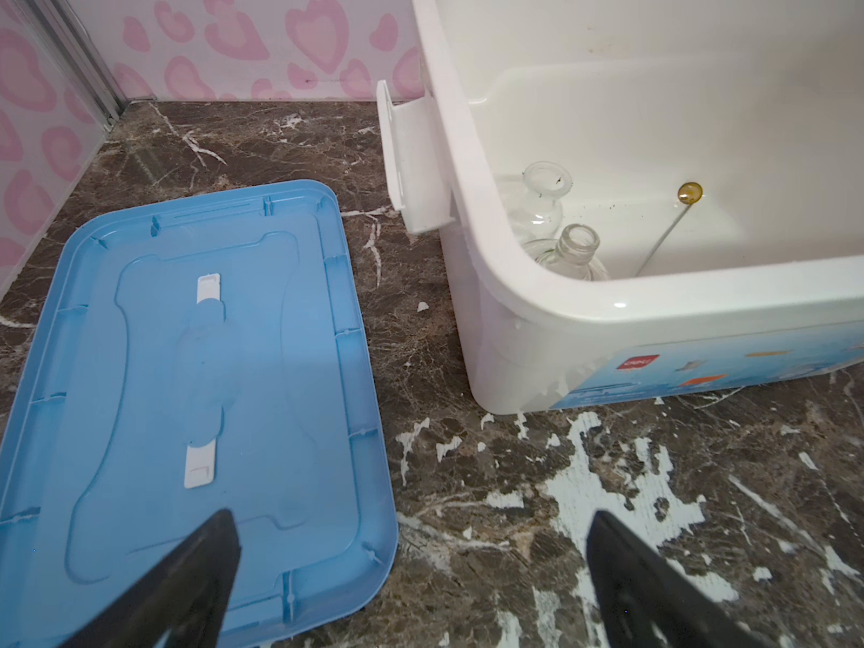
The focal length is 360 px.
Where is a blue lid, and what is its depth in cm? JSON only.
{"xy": [197, 392], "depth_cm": 26.9}
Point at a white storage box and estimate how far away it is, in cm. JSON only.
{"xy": [780, 102], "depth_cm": 31.0}
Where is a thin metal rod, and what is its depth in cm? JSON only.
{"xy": [676, 219], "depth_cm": 34.8}
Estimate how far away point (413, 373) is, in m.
0.281
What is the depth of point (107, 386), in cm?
27.2
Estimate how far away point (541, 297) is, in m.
0.105
